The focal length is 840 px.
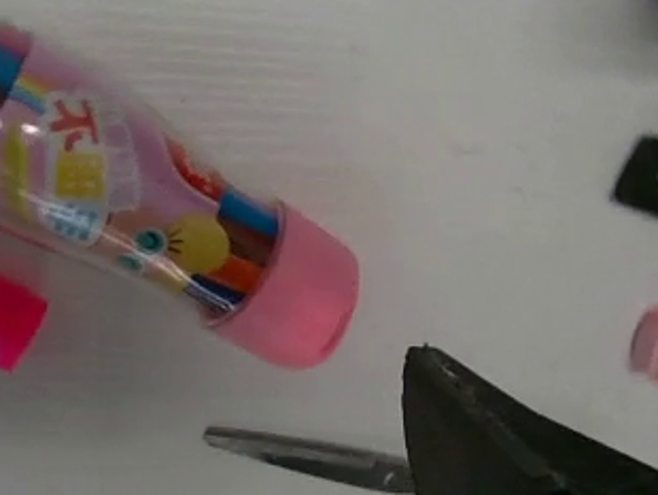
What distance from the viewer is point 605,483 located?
0.088 meters

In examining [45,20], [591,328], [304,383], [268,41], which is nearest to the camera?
[45,20]

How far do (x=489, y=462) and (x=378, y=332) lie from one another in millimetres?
187

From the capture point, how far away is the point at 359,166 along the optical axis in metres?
0.263

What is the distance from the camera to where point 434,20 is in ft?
0.825

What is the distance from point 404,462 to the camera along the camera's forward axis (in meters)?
0.315

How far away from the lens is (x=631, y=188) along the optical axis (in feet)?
0.935

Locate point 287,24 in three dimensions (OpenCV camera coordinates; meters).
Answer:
(-0.012, -0.063, 0.239)

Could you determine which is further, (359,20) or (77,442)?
(77,442)

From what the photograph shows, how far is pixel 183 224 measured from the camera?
0.210 m

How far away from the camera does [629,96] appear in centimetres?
28.1

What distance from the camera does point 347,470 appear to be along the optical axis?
308 millimetres

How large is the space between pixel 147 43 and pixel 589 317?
18.5 cm

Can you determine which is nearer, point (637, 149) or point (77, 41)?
point (77, 41)

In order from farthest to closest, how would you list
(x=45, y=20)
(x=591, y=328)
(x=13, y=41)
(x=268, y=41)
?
(x=591, y=328)
(x=268, y=41)
(x=45, y=20)
(x=13, y=41)

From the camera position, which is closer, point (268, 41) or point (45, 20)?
point (45, 20)

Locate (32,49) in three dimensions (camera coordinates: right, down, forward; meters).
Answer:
(-0.070, -0.047, 0.191)

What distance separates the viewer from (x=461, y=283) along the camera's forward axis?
291 mm

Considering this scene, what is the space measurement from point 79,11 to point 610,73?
165mm

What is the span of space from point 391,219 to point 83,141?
11.3 cm

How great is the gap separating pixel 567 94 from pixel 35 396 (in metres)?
0.196

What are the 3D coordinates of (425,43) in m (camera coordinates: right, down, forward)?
(0.028, -0.060, 0.254)

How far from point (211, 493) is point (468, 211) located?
0.134 m
